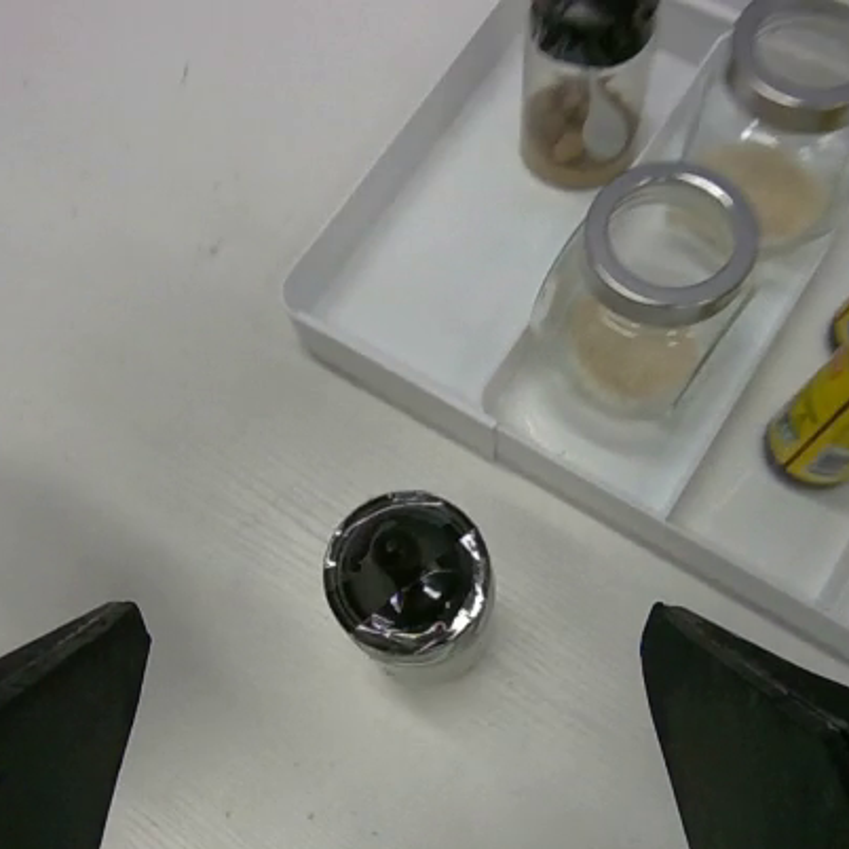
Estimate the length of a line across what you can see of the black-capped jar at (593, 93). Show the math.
Actual size ≈ 6.0 cm
Opposite edges: (523, 91), (645, 96)
Size in the image = √((645 - 523)² + (96 - 91)²) = 122 px
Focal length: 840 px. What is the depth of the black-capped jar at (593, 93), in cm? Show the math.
Depth = focal length × actual size / size in the image = 840 × 6.0 / 122 = 41.3 cm
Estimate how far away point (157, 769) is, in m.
0.398
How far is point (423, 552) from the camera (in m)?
0.300
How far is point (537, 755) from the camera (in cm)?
38.1
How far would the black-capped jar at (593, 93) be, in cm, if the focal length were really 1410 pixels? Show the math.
Depth = focal length × actual size / size in the image = 1410 × 6.0 / 122 = 69.3 cm
